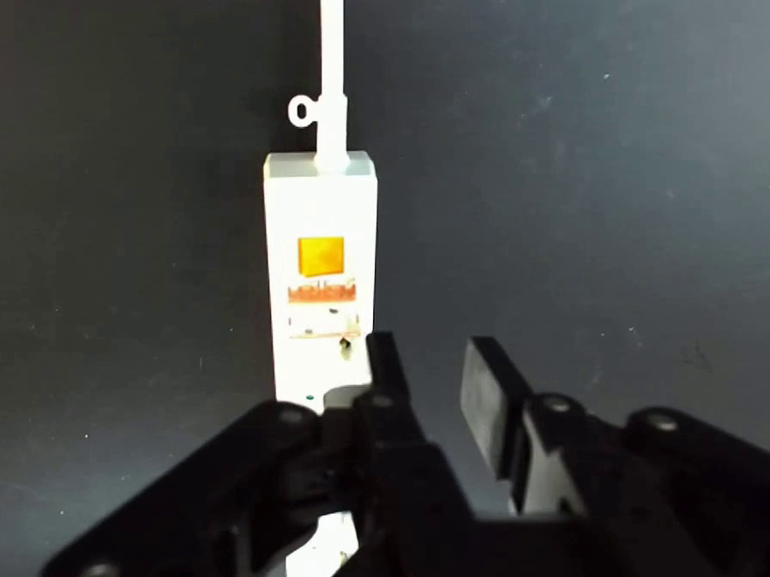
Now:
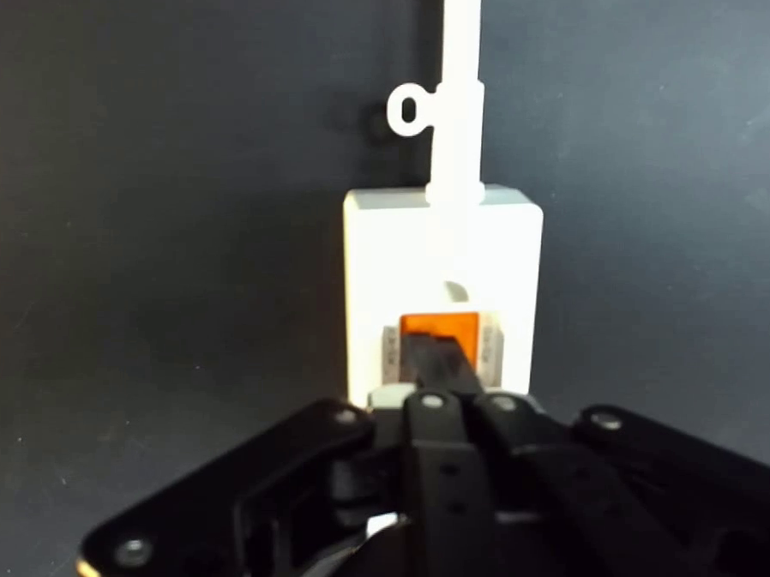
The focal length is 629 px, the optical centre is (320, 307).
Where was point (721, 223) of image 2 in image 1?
[506, 178]
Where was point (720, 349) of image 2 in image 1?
[507, 257]
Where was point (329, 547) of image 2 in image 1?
on the gripper
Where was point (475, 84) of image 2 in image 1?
[342, 96]
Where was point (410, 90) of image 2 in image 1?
[302, 99]
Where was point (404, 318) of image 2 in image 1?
[300, 240]
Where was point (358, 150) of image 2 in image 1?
[270, 126]
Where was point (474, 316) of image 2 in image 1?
[341, 239]
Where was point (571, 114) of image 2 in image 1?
[409, 107]
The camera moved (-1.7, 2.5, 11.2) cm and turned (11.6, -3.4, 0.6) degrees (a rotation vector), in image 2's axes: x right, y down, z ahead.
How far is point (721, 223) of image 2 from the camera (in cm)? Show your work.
Same point in image 1: (506, 178)
Lens distortion: small
With the camera's turn undone = (506, 178) rotated by (-11.6, 3.4, -0.6) degrees = (542, 304)
Disparity in x = 542 - 721 = -179 px
Pixels from centre = 542 - 320 = 222 px
Depth = (focal length × move right - pixels from centre × move ahead) / disparity = (629 × (-1.7) - 222 × 11.2) / (-179) = (-1069.3 - 2486.4) / (-179) = -3555.7 / (-179) = 19.9 cm
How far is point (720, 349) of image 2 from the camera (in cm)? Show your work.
Same point in image 1: (507, 257)
Lens distortion: small
With the camera's turn undone = (507, 257) rotated by (-11.6, 3.4, -0.6) degrees = (550, 383)
Disparity in x = 550 - 720 = -170 px
Pixels from centre = 550 - 320 = 230 px
Depth = (focal length × move right - pixels from centre × move ahead) / disparity = (629 × (-1.7) - 230 × 11.2) / (-170) = (-1069.3 - 2576) / (-170) = -3645.3 / (-170) = 21.4 cm
